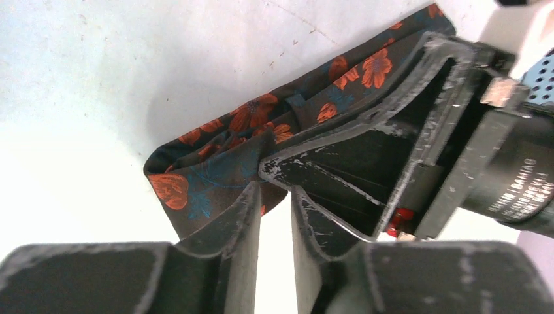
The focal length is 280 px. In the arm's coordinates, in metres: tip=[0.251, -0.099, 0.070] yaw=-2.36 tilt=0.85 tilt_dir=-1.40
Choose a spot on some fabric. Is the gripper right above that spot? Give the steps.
Fabric: pixel (200, 169)
Going straight down, the gripper lands at: (224, 165)
Gap right in the image: about -0.033 m
Gap up in the image: about 0.012 m
Image right, in the arm's axes = (cos(yaw), sin(yaw)) = (cos(-2.36), sin(-2.36)) = (-0.710, -0.704)
Image up, in the arm's axes = (-sin(yaw), cos(yaw)) = (0.704, -0.710)
Move = gap right * image right + gap up * image up = -0.033 * (-0.710, -0.704) + 0.012 * (0.704, -0.710) = (0.032, 0.015) m
Goal = tip + move = (0.251, -0.099) + (0.032, 0.015) = (0.283, -0.084) m
Length of the move = sqrt(0.032^2 + 0.015^2) = 0.035 m
Lined up (within 0.02 m)? 0.035 >= 0.02, so no
